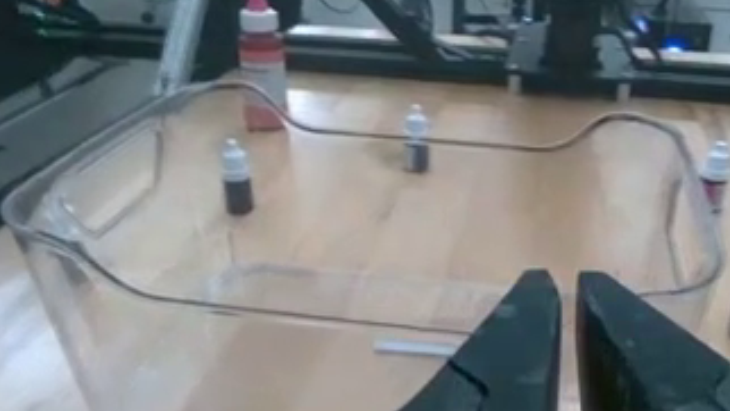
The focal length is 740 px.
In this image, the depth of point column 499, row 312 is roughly 91 mm.
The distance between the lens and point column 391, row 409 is 317 mm.
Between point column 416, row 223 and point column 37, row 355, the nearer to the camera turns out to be point column 37, row 355.
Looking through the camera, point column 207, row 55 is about 779 mm away.
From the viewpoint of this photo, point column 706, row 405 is 63 mm away.
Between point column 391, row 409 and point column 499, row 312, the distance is 238 mm.
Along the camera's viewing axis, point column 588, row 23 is 676 mm out.
